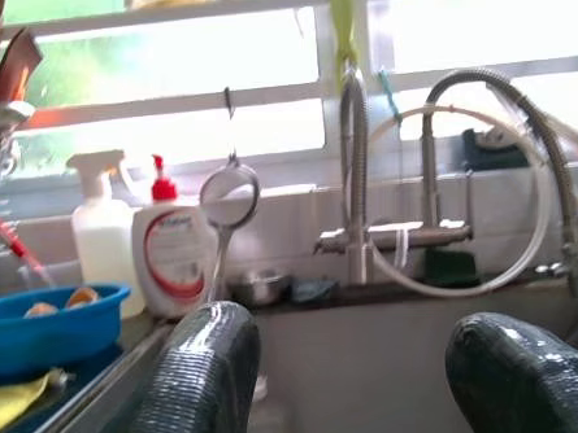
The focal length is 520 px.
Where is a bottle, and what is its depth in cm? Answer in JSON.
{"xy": [101, 221], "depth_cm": 60.8}
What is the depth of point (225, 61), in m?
0.677
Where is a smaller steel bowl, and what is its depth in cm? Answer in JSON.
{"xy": [257, 288], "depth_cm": 61.5}
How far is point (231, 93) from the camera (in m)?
0.640
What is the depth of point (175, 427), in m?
0.061
